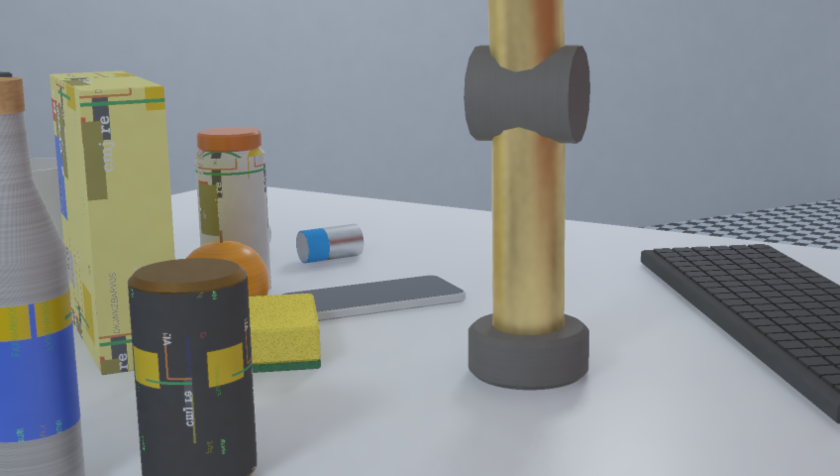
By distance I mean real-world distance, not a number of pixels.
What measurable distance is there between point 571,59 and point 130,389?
0.381m

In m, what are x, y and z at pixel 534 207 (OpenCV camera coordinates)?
(0.078, -0.020, 0.810)

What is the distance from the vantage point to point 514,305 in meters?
0.828

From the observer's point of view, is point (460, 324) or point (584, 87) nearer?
point (584, 87)

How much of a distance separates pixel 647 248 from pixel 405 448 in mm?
576

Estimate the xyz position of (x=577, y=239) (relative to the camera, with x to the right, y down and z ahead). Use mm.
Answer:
(169, 2, 1282)

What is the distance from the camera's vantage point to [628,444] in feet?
2.379

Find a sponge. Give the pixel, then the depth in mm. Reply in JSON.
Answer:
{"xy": [284, 332], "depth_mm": 866}

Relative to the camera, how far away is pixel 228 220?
1.038 m

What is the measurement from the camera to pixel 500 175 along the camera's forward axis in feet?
2.676

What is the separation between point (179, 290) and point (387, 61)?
130.00 inches

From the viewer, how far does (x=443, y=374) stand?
33.82 inches

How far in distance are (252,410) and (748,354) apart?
1.309 feet

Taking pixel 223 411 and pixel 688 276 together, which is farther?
pixel 688 276

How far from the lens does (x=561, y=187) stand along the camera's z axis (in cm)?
81.8

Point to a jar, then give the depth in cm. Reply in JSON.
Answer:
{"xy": [233, 188], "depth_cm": 103.2}

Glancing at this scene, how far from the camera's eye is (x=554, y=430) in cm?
74.9

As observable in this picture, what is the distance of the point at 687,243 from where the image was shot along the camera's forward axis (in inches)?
49.34

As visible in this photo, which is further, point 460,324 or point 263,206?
point 263,206
